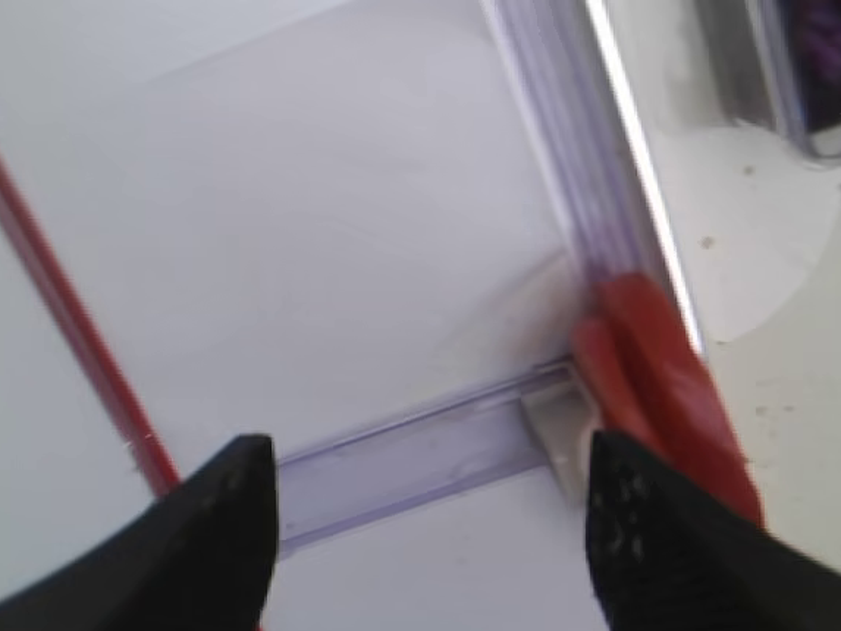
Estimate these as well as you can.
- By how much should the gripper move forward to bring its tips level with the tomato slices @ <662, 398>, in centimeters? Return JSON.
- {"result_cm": 5.7}
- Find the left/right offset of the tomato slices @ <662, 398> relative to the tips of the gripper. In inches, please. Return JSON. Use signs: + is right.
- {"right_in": 2.3}
